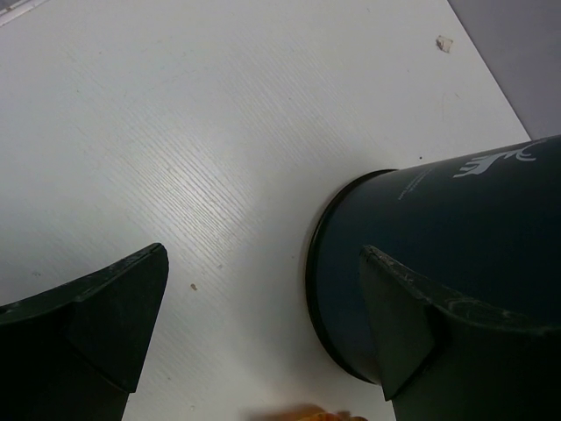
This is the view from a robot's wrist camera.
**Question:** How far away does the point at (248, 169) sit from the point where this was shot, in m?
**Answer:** About 0.330 metres.

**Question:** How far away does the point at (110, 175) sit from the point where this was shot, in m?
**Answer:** About 0.282 metres.

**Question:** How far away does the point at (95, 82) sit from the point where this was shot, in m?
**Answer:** About 0.282 metres.

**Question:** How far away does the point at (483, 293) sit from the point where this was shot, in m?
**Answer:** About 0.176 metres.

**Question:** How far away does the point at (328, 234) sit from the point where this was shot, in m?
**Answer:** About 0.327 metres.

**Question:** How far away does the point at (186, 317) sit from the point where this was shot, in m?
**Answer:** About 0.299 metres.

